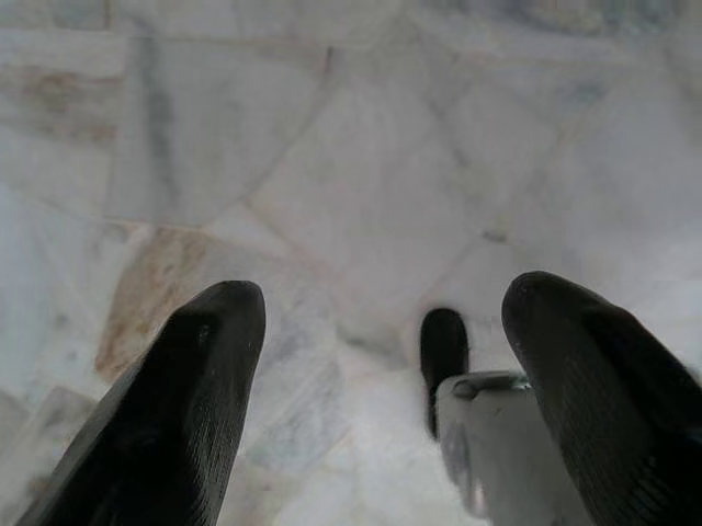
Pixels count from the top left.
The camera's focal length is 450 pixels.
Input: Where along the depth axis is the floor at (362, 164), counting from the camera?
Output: Depth: 68.8 cm.
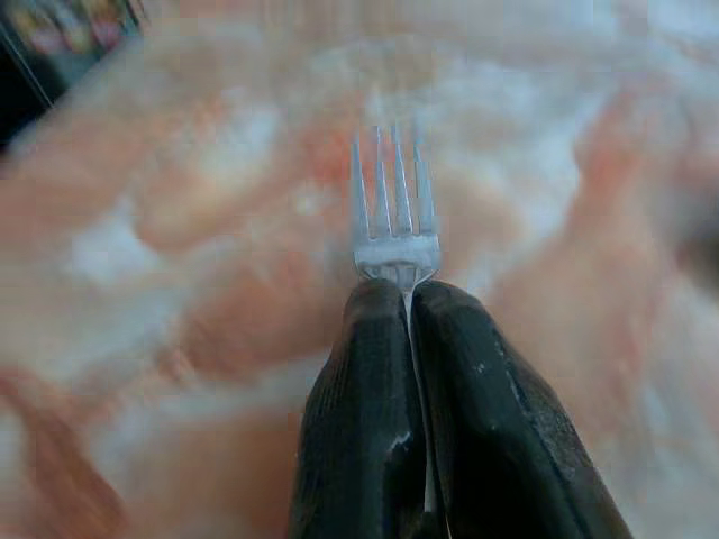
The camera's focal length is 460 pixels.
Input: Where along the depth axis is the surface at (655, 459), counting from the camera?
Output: Depth: 9.2 cm.
